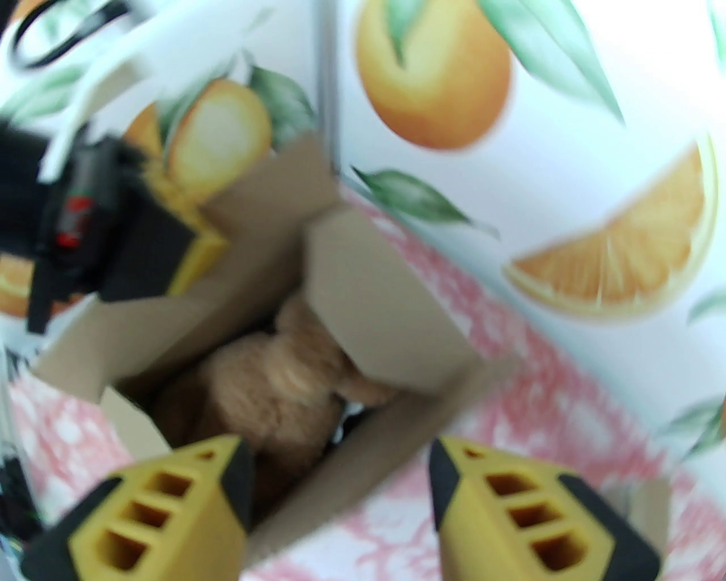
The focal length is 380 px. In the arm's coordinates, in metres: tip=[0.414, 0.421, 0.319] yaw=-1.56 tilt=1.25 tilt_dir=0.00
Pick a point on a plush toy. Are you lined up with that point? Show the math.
Plush toy: pixel (278, 390)
Spot straight below the gripper: (344, 501)
Gap right in the image ≈ -0.040 m
Gap up in the image ≈ 0.078 m
Image right, in the arm's axes = (cos(yaw), sin(yaw)) = (cos(-1.56), sin(-1.56)) = (0.011, -1.000)
Image up, in the arm's axes = (-sin(yaw), cos(yaw)) = (1.000, 0.011)
Move = gap right × image right + gap up × image up = -0.040 × (0.011, -1.000) + 0.078 × (1.000, 0.011) = (0.078, 0.041) m
Goal = tip + move = (0.414, 0.421) + (0.078, 0.041) = (0.492, 0.462) m
Distance to move = √(0.078² + 0.041²) = 0.088 m
Lined up (within 0.02 m)? 0.088 ≥ 0.02, so no
